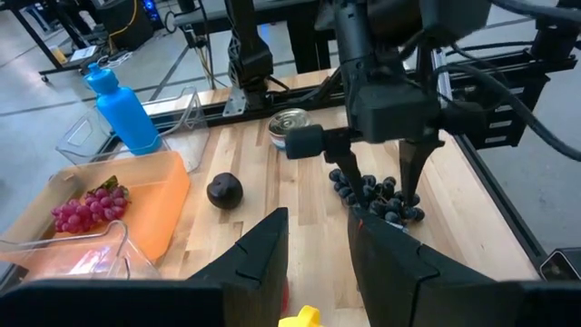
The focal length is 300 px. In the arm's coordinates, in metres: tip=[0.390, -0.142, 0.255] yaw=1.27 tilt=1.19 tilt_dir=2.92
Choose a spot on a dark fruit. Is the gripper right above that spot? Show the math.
Dark fruit: pixel (224, 192)
Going straight down, the gripper lands: below the image
Error right in the image ≈ -0.163 m
Error up in the image ≈ 0.246 m
Image right, in the arm's axes = (cos(yaw), sin(yaw)) = (cos(1.27), sin(1.27)) = (0.296, 0.955)
Image up, in the arm's axes = (-sin(yaw), cos(yaw)) = (-0.955, 0.296)
Move = error right × image right + error up × image up = -0.163 × (0.296, 0.955) + 0.246 × (-0.955, 0.296) = (-0.283, -0.083) m
New position = tip + move = (0.390, -0.142) + (-0.283, -0.083) = (0.107, -0.225) m
Distance to move = √((-0.283)² + (-0.083)²) = 0.295 m
Lined up (within 0.02 m)? 0.295 ≥ 0.02, so no
